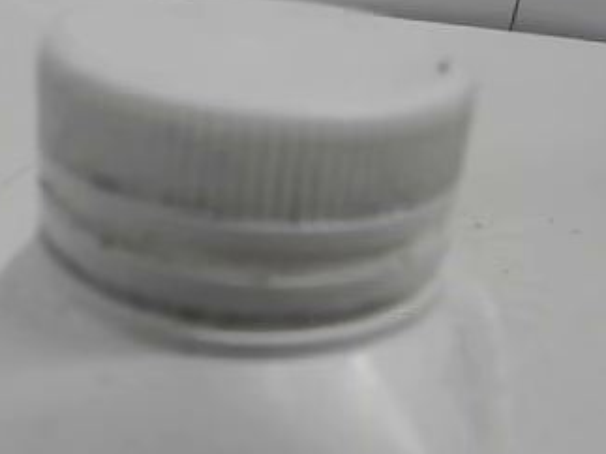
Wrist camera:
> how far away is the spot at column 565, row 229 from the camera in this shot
Maybe 382 mm.
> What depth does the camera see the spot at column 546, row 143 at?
455 mm or so.
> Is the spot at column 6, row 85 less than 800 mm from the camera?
yes
